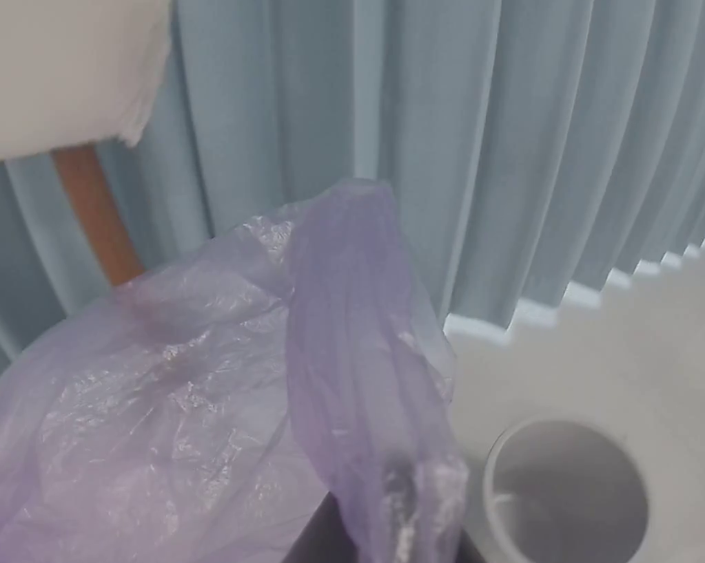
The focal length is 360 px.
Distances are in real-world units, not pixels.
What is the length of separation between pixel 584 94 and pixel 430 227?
397 millimetres

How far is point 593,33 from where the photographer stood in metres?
0.470

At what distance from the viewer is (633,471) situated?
1.165 ft

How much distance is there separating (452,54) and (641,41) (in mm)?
408

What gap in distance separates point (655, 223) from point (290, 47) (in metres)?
1.079

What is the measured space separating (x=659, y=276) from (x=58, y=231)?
156.3 cm

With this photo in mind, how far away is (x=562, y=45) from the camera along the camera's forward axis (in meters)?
0.432

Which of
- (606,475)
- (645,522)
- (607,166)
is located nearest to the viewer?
(645,522)

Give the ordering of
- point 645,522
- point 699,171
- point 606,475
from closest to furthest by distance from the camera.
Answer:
point 645,522 → point 606,475 → point 699,171

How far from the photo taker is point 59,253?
391mm

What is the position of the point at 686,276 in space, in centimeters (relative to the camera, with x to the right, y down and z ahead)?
(120.7, -1.5, 97.3)

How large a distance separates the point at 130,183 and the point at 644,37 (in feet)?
2.861

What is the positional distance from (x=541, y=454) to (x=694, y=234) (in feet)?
4.111

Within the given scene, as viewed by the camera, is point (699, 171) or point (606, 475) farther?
point (699, 171)

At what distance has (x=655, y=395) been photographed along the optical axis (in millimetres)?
654

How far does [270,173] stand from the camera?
0.471 metres

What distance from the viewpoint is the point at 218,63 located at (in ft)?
1.069

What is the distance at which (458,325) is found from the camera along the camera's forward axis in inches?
33.70

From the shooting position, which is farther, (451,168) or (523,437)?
(451,168)

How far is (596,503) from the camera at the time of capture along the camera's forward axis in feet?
1.330

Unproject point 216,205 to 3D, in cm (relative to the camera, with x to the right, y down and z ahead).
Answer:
(-16.8, -9.3, 42.2)

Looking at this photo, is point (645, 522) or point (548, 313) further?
point (548, 313)

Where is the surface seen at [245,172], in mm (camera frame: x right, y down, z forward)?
(-133, -135, 424)
